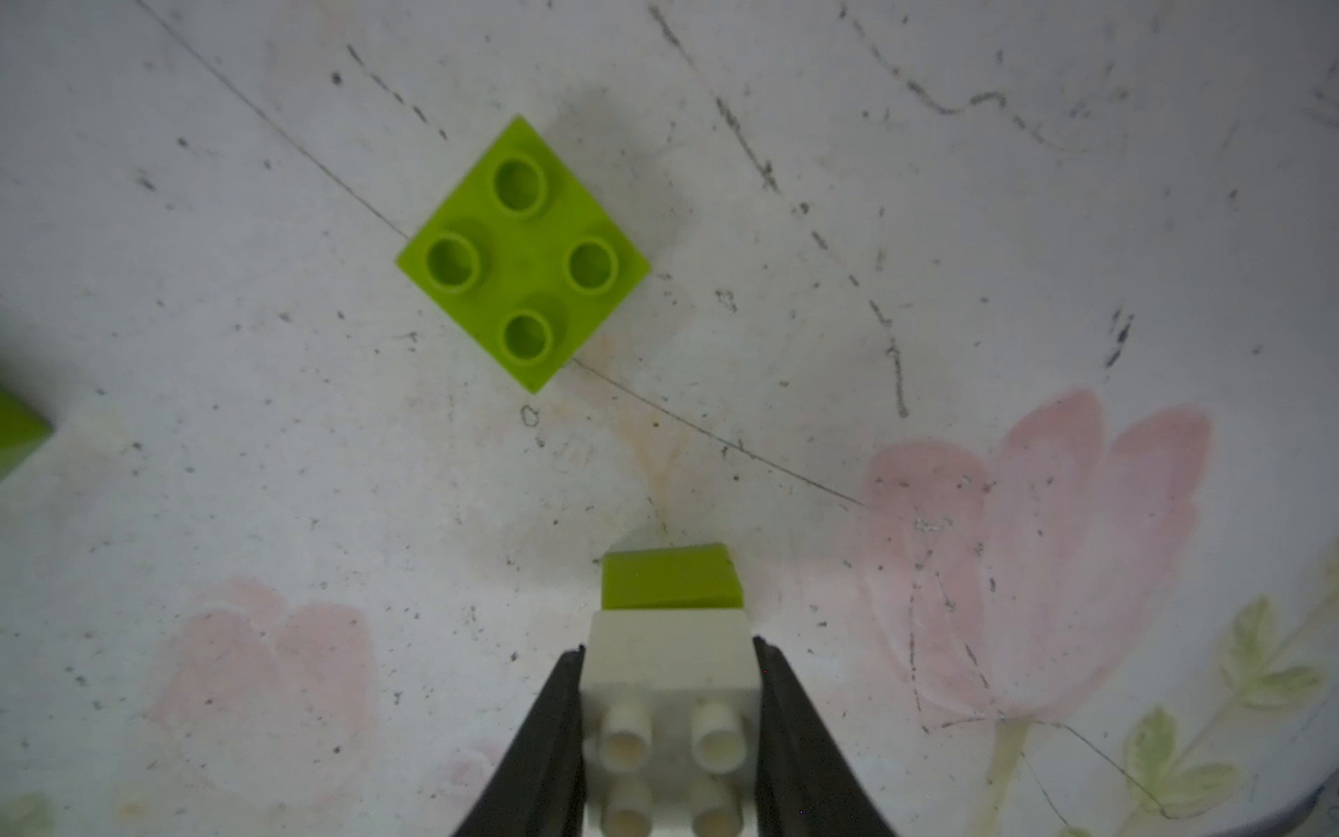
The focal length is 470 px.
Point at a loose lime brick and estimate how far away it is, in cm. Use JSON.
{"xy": [524, 254], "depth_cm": 8.2}
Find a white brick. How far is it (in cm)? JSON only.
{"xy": [669, 706], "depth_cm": 7.9}
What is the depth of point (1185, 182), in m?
0.110
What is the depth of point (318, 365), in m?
0.101
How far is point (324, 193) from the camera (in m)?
0.093
